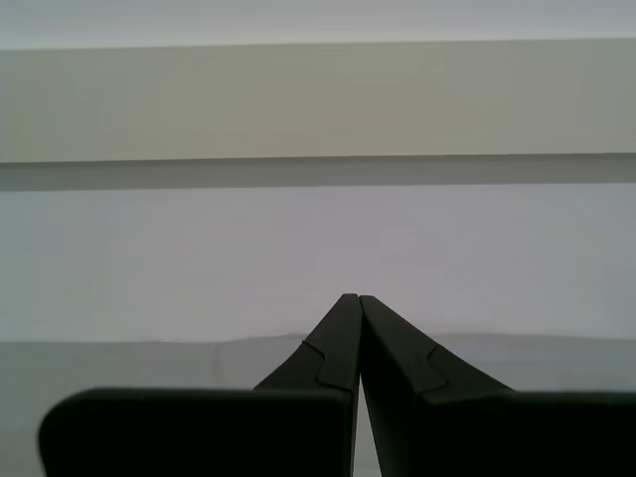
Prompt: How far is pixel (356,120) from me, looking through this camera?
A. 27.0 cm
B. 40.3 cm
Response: B.

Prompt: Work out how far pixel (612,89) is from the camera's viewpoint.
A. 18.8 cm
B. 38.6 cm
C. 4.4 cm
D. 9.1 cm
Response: B.

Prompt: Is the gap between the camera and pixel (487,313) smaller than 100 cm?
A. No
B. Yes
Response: B.

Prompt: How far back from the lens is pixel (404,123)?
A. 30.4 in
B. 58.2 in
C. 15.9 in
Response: C.

